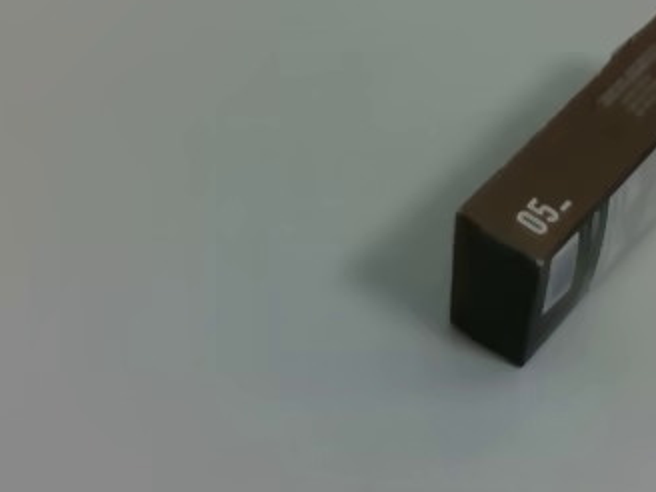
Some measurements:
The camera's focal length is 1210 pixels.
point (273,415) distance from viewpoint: 0.414 meters.
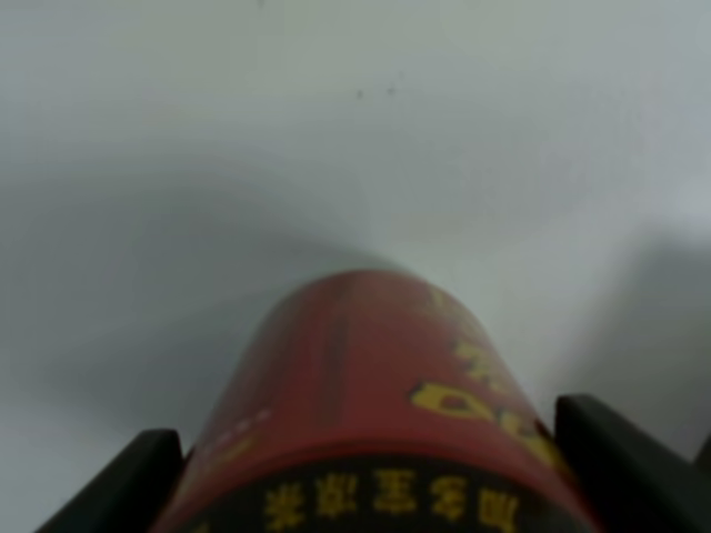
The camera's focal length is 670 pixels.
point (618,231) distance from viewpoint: 0.177 meters.
